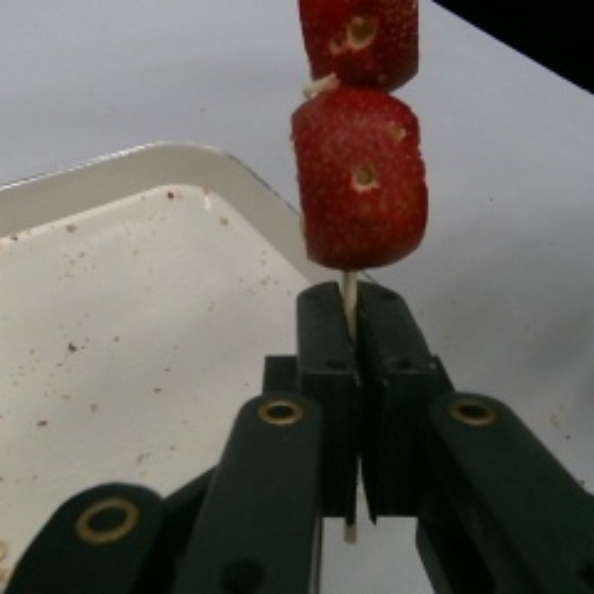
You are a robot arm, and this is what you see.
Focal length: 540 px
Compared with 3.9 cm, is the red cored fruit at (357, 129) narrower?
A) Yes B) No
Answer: A
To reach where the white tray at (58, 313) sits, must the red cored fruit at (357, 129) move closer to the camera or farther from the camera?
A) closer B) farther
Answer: B
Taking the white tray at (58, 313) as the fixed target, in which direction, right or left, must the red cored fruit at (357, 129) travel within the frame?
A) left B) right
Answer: A
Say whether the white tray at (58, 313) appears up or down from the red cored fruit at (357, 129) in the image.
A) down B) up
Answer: A
